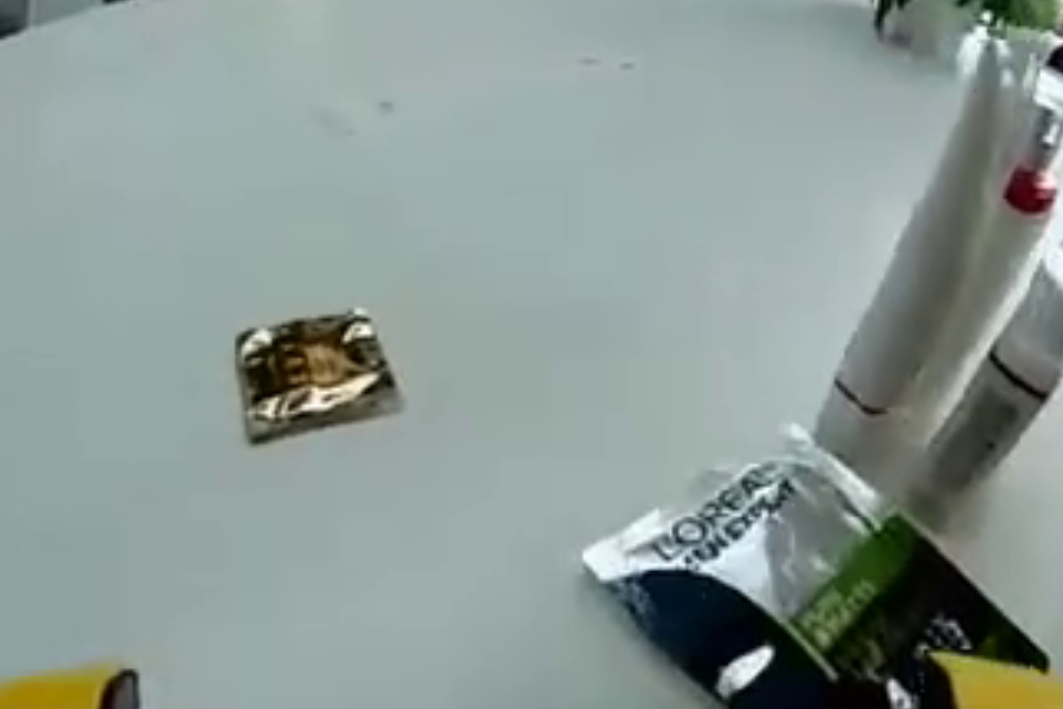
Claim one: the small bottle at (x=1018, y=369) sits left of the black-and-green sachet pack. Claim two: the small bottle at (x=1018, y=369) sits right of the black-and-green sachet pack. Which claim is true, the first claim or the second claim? The second claim.
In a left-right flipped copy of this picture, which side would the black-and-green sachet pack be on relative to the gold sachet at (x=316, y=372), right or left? Left.
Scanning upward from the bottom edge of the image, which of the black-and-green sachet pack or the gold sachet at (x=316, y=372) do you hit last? The gold sachet.
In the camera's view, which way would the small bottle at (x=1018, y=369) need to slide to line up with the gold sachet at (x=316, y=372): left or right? Left.
